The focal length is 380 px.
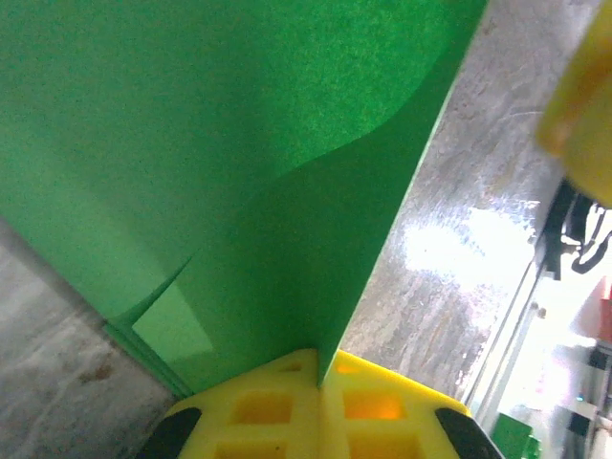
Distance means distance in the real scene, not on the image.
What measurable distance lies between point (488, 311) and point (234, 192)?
0.573 ft

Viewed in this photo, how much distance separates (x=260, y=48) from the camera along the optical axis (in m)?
0.067

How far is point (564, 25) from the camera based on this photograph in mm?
205

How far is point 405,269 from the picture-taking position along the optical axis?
0.406 feet

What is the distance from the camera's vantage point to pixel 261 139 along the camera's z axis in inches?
2.78

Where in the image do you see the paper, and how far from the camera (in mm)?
(240, 143), 68 mm

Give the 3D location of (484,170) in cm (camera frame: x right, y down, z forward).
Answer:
(7.3, -2.5, 15.8)

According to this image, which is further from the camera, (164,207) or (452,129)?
(452,129)

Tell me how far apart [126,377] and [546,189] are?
261 mm

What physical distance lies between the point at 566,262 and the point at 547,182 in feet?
0.276

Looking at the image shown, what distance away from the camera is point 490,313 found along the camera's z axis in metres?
0.199

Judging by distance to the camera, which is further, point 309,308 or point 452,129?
point 452,129

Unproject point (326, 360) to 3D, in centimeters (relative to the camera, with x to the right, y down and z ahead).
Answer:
(0.3, 2.7, 7.8)

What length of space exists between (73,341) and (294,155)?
5.0 centimetres

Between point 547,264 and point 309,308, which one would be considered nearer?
point 309,308

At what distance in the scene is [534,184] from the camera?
21.6 cm

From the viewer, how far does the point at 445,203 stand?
13.7 centimetres

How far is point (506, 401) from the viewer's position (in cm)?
26.2
